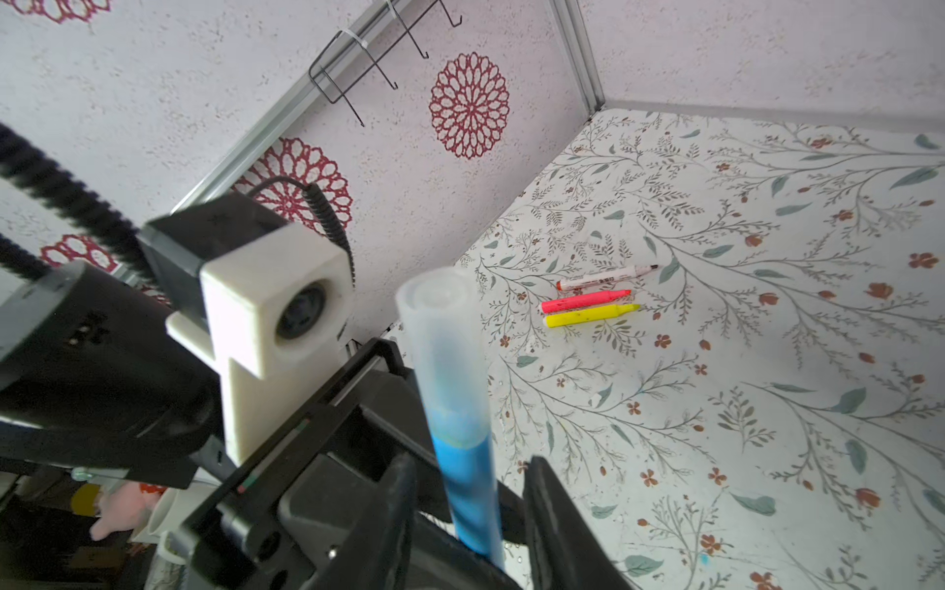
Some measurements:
### To spot the white pen seen at (635, 271) near the beginning of an edge-to-edge sweep of the photo, should the sweep begin at the left or right edge?
(A) left
(B) right
(B) right

### Suppose someone nudged the yellow pen seen at (605, 312) farther from the gripper. In the camera's view, would it shift right or left?
(A) right
(B) left
(A) right

